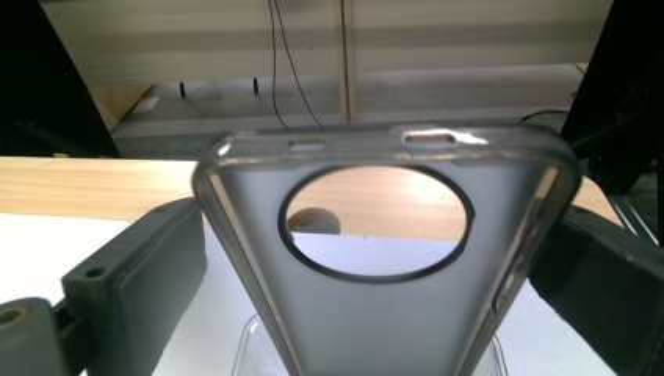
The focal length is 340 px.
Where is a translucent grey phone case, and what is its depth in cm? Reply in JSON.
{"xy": [409, 323], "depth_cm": 12.5}
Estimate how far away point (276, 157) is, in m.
0.065
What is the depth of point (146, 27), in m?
1.259
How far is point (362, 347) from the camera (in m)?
0.139
